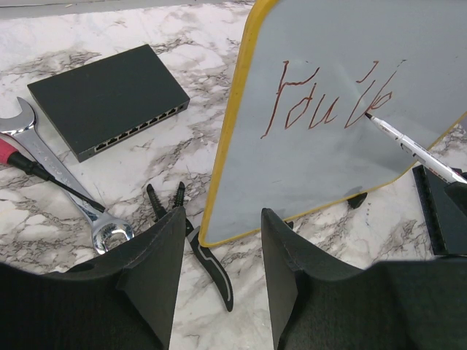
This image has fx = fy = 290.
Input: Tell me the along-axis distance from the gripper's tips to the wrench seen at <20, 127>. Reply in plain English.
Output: For the fingertips to be even with the wrench seen at <20, 127>, the arm must advance 165 mm.
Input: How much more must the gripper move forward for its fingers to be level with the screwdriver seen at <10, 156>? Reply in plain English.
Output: Along where the gripper points, the separation between its tips and the screwdriver seen at <10, 156> is 125 mm.
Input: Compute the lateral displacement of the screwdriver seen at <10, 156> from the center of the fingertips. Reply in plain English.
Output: Relative to the jaws, the side-to-side position of the screwdriver seen at <10, 156> is 228 mm left.
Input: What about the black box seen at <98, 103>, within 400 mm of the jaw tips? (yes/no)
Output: yes
